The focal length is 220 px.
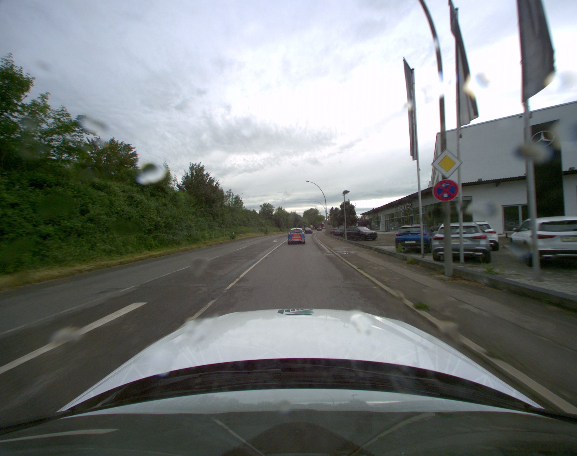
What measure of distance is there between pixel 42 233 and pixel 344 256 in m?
14.0

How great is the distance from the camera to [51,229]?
9.20 metres

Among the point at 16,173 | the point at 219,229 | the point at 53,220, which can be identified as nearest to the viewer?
the point at 53,220

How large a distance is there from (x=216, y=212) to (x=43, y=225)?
20.7 metres

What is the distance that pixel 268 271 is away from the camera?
24.7 ft

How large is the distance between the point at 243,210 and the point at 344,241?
29.8 metres

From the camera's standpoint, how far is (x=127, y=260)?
10879mm

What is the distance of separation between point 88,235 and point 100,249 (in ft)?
3.51

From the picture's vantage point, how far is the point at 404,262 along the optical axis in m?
8.23

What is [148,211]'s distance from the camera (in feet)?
56.3

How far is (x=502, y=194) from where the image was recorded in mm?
20527

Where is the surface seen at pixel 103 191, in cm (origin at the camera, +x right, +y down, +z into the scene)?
(-1332, -246, 1519)

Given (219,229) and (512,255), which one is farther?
(219,229)

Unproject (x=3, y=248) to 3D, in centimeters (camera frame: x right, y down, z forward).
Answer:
(-1141, 84, 852)

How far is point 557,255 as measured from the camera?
6.51 meters

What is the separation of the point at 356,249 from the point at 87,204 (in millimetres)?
15915

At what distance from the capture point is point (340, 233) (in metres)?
32.3

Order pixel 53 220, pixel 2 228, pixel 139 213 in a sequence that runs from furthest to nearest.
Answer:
pixel 139 213 → pixel 53 220 → pixel 2 228

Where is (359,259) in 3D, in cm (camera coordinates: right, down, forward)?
(301, 142, 965)

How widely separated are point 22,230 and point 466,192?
1250 inches

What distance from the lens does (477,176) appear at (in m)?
21.3

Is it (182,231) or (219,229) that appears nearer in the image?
(182,231)

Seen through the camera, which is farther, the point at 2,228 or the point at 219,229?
the point at 219,229
